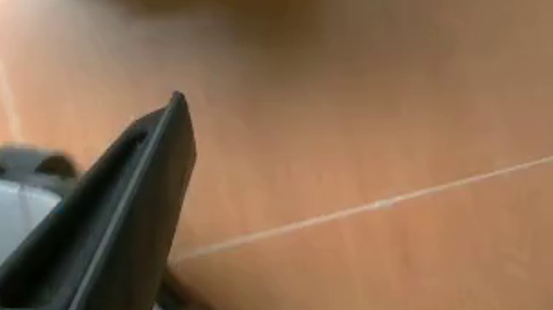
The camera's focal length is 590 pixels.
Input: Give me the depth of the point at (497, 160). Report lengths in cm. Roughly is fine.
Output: The camera is 63 centimetres from the point at (497, 160).
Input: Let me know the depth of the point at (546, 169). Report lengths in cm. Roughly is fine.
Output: Its depth is about 62 centimetres.
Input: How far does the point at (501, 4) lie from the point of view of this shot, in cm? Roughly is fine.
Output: It's roughly 63 centimetres from the lens.
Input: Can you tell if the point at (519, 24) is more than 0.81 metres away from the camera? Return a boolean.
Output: False
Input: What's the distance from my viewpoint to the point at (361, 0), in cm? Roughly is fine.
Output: About 65 centimetres.
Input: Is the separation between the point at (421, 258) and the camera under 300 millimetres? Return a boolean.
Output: False
